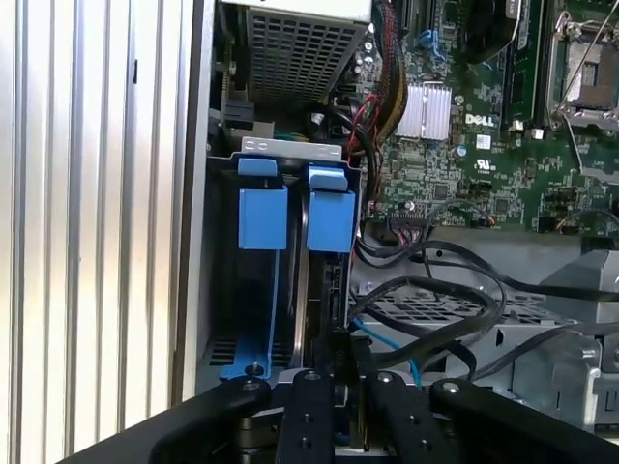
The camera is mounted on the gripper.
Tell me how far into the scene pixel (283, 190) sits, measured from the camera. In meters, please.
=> 0.167
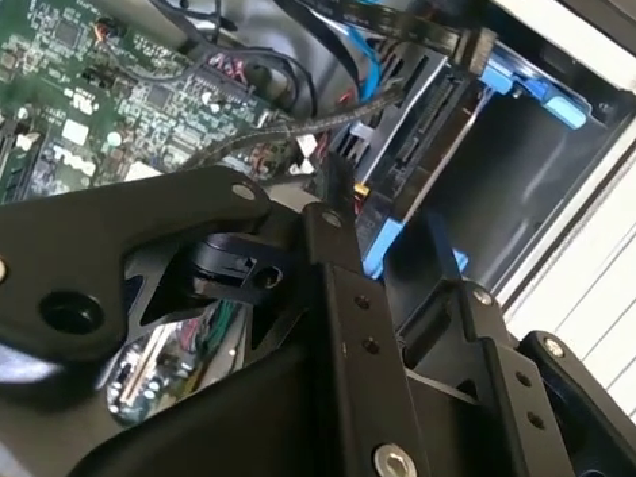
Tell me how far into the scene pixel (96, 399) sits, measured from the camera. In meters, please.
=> 0.071
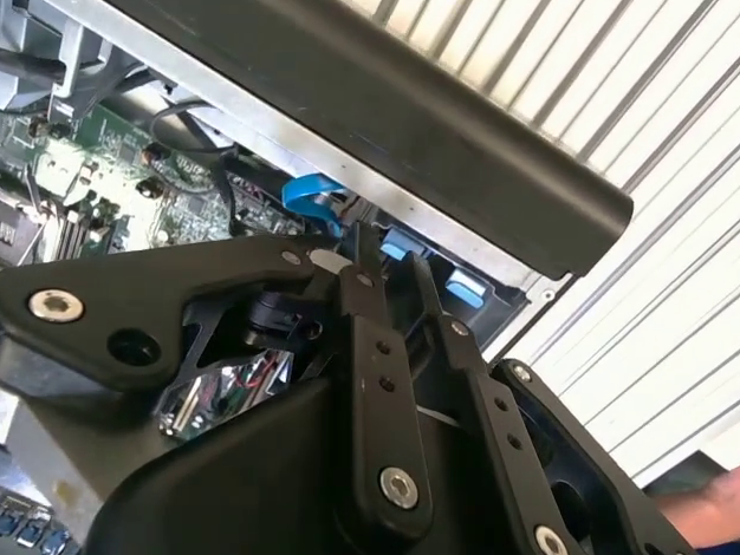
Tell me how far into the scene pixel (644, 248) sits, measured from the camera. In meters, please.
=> 0.331
